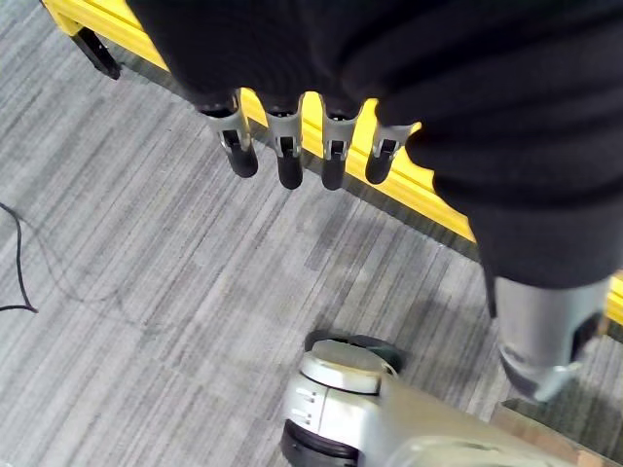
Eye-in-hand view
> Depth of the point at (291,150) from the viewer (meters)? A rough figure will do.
0.17 meters
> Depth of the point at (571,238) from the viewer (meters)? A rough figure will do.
0.06 meters
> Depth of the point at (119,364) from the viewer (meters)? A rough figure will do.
0.56 meters
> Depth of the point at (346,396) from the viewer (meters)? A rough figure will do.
0.30 meters
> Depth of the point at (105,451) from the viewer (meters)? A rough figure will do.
0.54 meters
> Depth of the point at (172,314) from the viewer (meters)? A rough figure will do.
0.58 meters
